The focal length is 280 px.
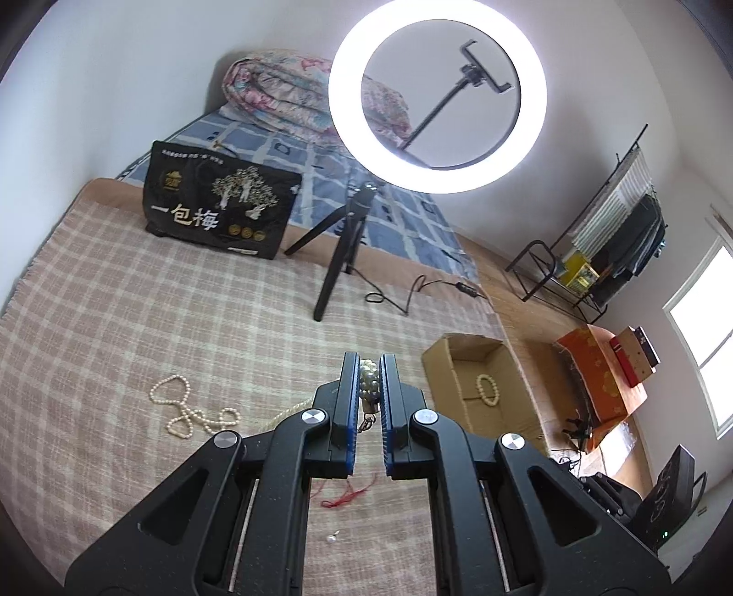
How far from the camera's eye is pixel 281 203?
14.86 inches

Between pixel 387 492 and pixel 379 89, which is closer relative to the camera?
pixel 387 492

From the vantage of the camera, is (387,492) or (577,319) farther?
(577,319)

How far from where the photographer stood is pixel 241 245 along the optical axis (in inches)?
15.45

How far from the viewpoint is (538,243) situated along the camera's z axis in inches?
73.80

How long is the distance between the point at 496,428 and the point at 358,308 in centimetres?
31.8

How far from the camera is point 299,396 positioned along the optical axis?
312mm

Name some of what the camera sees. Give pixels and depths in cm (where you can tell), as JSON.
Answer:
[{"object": "twisted pearl necklace", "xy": [369, 383]}, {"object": "black printed bag", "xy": [220, 207], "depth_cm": 35.0}, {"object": "thin pearl string", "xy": [183, 409]}, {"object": "black tripod", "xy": [339, 257], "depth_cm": 38.6}]

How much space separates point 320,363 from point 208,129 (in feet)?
2.701

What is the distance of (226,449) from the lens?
6.4 cm

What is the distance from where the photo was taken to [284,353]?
1.117ft

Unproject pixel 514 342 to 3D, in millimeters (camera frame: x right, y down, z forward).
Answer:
(780, 237, 1342)

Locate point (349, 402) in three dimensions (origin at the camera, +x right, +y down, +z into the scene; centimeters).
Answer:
(-0.6, 3.4, 8.8)

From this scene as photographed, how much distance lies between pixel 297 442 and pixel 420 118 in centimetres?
164.9

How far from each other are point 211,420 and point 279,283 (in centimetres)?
22.6

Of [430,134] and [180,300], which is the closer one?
[180,300]

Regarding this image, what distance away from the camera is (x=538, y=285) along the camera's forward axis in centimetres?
169.6

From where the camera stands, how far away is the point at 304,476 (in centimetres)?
6.2
